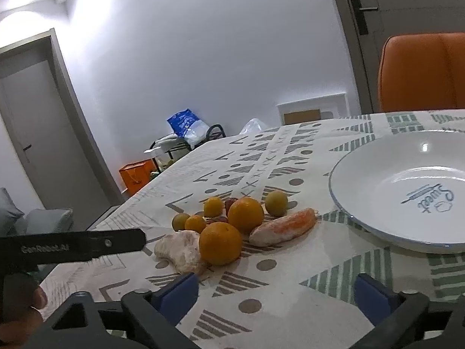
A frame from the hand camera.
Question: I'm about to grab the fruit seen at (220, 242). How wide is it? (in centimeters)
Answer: About 4.2 cm.

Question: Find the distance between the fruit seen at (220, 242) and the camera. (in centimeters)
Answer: About 25.1 cm.

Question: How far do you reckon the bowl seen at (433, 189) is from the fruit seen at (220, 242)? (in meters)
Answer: About 0.220 m.

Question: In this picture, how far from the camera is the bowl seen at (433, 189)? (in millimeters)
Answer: About 259 mm.

